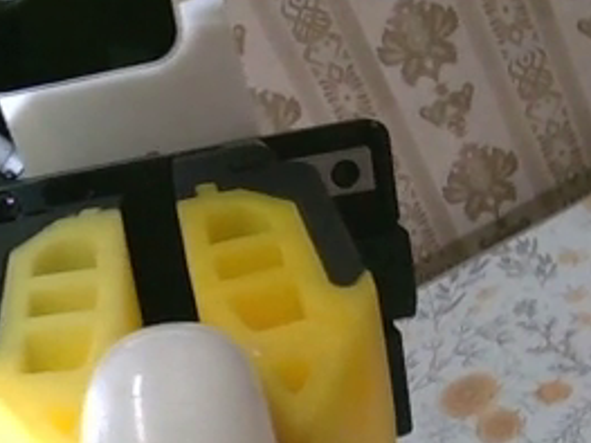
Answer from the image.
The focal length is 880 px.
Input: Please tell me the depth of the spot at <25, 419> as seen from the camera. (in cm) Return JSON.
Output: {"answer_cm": 11.0}
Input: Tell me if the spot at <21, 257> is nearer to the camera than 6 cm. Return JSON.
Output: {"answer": false}
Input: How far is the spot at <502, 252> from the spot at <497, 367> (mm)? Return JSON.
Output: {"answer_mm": 134}
